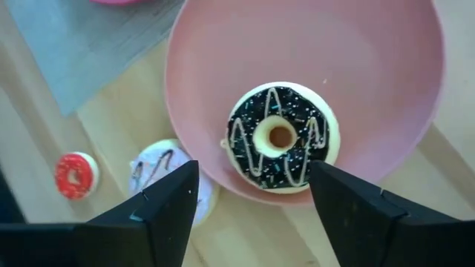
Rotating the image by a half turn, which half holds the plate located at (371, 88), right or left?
Left

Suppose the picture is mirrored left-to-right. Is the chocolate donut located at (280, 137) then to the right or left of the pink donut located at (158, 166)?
Left

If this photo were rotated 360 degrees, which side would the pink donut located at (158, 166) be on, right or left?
Left

